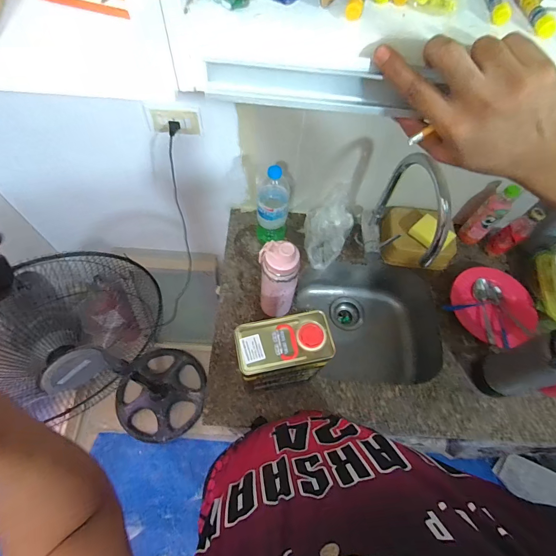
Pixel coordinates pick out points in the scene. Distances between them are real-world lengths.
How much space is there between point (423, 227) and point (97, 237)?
97.9 centimetres

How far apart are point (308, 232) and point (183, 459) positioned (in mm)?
1120

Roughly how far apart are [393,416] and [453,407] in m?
0.146

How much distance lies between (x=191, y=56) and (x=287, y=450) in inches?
16.56

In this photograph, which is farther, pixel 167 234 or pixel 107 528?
pixel 167 234

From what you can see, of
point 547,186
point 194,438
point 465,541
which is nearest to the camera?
point 465,541

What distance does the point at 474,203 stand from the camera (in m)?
0.868

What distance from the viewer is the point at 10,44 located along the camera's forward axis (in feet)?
1.082

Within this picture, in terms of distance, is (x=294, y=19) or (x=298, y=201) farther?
(x=298, y=201)

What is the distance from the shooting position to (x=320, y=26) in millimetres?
297

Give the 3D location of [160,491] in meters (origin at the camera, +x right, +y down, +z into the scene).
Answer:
(-0.466, 0.850, 1.344)

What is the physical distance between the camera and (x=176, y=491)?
1357mm

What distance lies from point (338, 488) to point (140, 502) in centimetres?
134.8

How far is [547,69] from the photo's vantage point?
0.248 meters

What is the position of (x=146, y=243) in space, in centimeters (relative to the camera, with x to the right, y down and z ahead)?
(-44.1, -11.5, 113.1)

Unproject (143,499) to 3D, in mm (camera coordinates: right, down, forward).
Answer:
(-526, 862, 1319)

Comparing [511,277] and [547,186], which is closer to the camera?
[547,186]

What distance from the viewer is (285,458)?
0.368 m

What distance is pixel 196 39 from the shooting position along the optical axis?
296mm

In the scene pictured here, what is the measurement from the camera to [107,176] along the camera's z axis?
0.944 metres

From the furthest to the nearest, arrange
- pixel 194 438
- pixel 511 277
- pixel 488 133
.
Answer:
1. pixel 194 438
2. pixel 511 277
3. pixel 488 133

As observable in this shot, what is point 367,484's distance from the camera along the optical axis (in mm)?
300

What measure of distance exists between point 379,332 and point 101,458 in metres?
1.164
